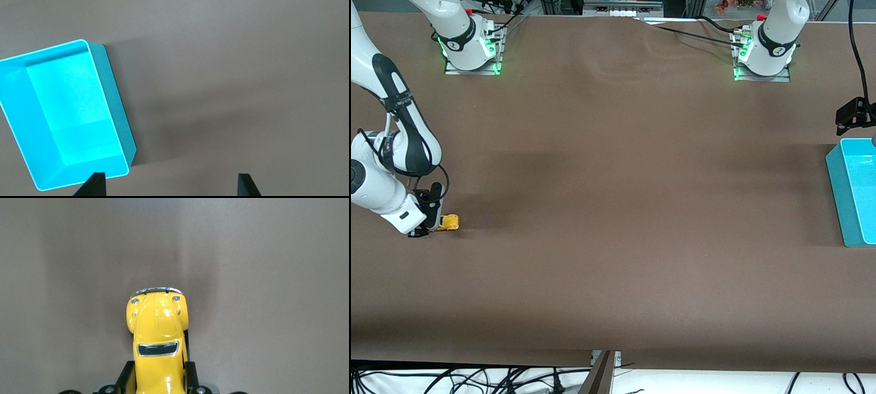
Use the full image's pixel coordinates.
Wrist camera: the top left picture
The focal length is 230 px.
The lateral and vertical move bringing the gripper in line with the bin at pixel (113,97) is 6.6 inches to the left and 0.8 inches up.
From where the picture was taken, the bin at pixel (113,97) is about 21.3 inches away.
